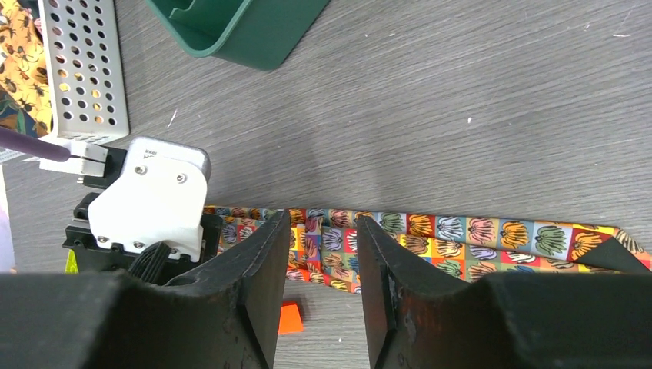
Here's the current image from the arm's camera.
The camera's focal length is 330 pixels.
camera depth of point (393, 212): 26.7 centimeters.
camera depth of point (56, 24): 34.5 centimeters.
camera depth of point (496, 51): 23.0 centimeters.
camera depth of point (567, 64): 21.3 centimeters.
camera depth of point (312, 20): 28.3 centimeters.
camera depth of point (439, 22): 24.6 centimeters.
